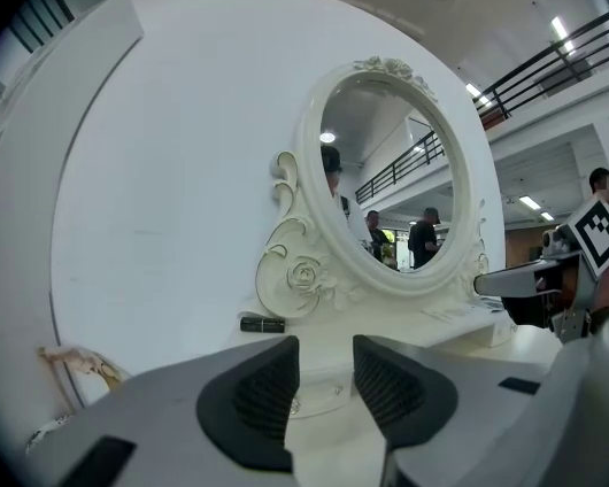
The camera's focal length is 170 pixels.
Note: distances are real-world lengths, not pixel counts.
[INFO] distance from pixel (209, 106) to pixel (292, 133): 8.6 inches
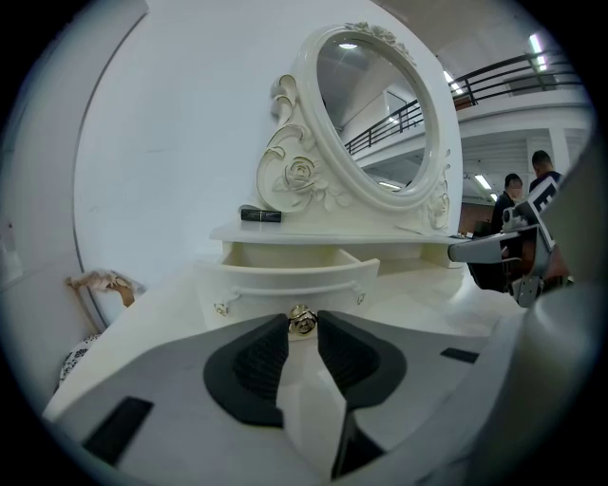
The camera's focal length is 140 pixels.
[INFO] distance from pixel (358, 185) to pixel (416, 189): 8.8 inches
